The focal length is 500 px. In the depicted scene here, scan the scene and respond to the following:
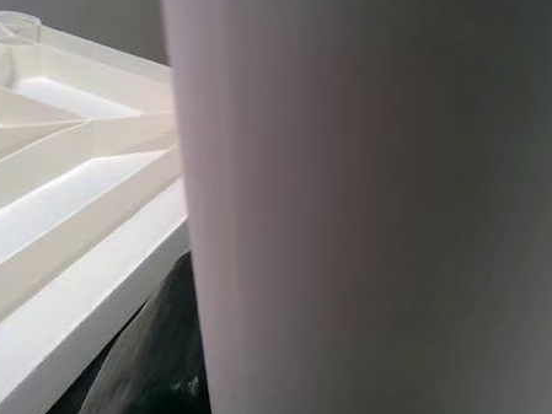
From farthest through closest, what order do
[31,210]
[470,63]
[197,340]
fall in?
[31,210]
[197,340]
[470,63]

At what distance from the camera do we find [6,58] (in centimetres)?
47.6

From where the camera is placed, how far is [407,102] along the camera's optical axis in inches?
1.66

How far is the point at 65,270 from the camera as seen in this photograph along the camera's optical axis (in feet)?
0.84

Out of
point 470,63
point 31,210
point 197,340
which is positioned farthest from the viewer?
point 31,210

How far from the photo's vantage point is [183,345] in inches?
2.49

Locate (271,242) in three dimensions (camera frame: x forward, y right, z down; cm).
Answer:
(5.2, -0.1, 0.4)

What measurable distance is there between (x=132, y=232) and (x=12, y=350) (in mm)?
101

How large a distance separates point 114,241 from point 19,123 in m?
0.17

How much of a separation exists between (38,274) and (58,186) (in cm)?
9.7

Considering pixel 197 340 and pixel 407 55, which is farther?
pixel 197 340

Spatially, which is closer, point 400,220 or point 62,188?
point 400,220

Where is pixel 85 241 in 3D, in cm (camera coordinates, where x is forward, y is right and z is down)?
(28.1, -10.6, 1.9)

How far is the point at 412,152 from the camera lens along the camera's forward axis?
44 mm

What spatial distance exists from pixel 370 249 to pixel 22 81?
494mm

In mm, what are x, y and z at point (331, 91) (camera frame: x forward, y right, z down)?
(43, 5, -10)

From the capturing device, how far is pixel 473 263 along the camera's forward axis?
49mm

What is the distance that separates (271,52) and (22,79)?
0.49m

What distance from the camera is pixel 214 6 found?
0.05 metres

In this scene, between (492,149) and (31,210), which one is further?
(31,210)

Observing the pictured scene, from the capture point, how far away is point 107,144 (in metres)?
0.37

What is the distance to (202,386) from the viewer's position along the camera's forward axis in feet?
0.20
